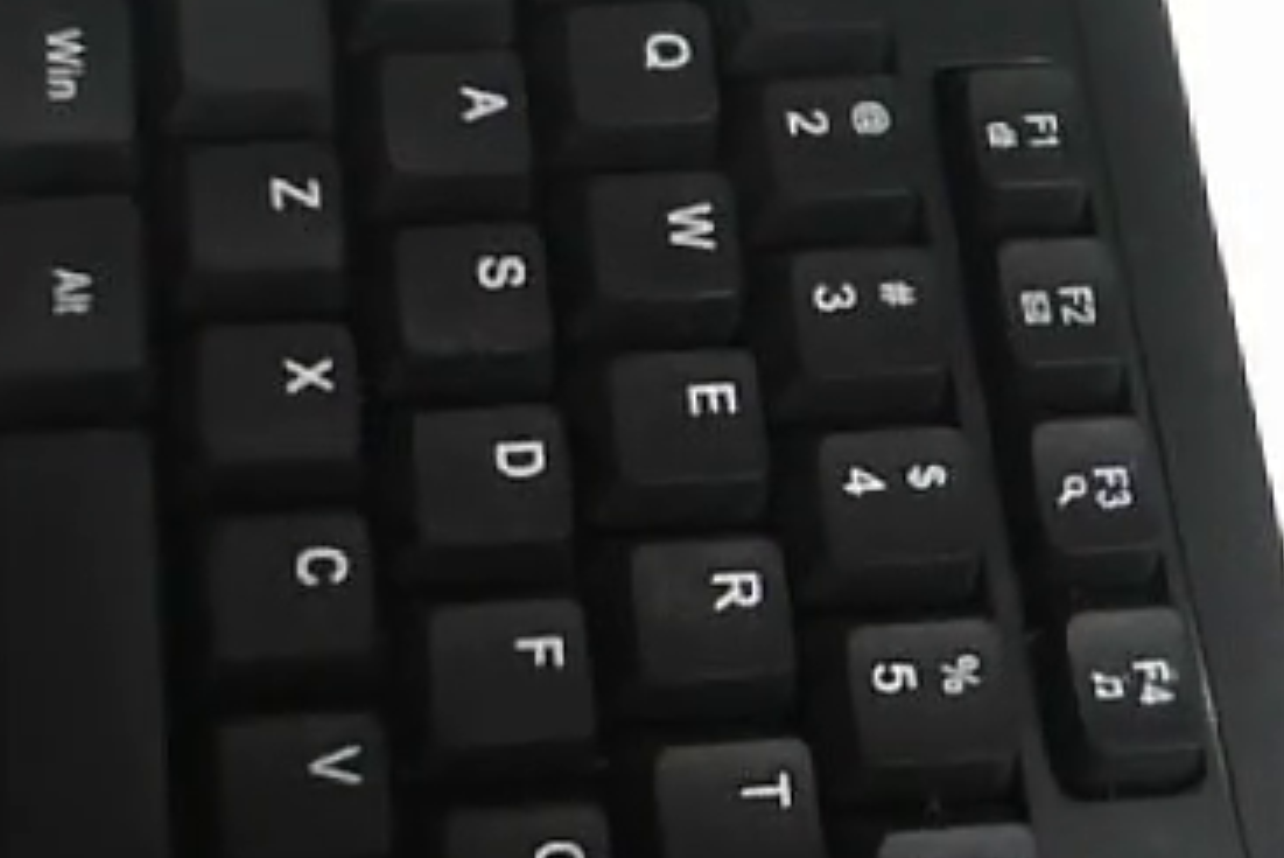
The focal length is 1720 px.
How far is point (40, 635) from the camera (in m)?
0.154
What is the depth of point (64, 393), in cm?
16.1
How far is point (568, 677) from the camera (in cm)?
15.5
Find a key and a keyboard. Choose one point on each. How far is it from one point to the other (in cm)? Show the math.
Key: pixel (54, 264), depth ≈ 16.3 cm
Keyboard: pixel (491, 421), depth ≈ 16.1 cm
Offset across the image ≈ 4.4 cm
Depth offset = 16.3 - 16.1 = 0.2 cm
Total distance = √(offset across the image² + depth offset²) = √(4.4² + 0.2²) = 4.4 cm
